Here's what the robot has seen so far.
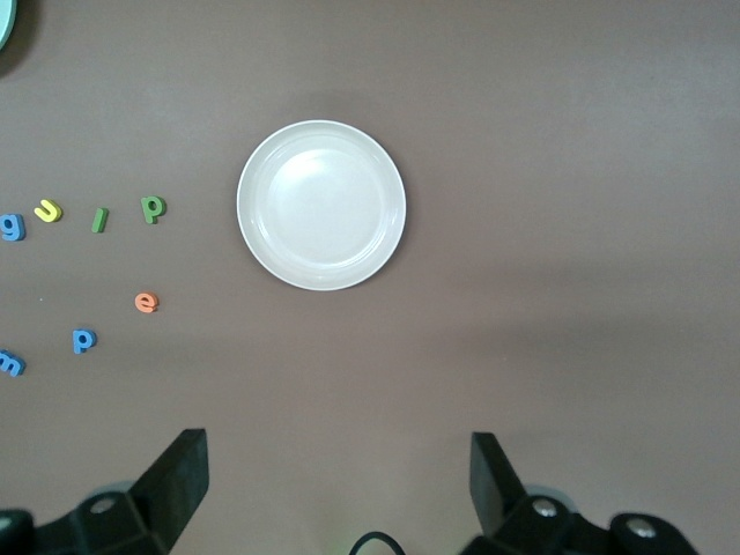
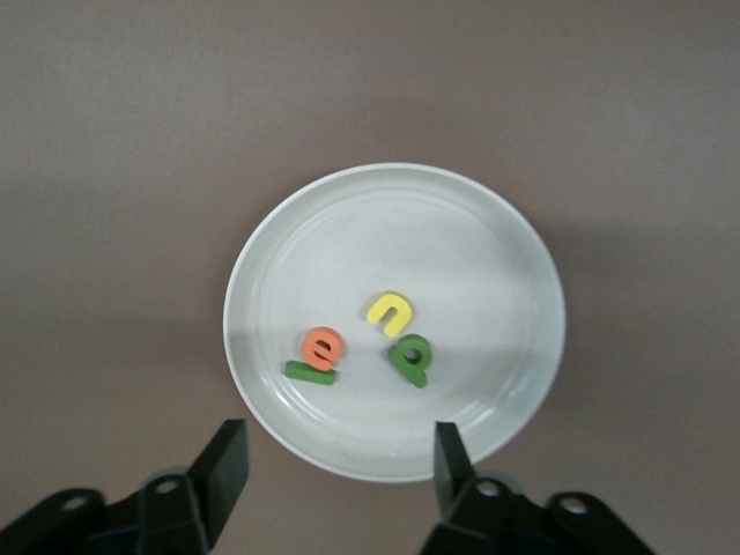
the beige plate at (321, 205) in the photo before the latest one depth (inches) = 21.4
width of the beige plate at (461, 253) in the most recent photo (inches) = 7.8
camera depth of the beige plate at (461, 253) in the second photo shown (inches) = 10.5
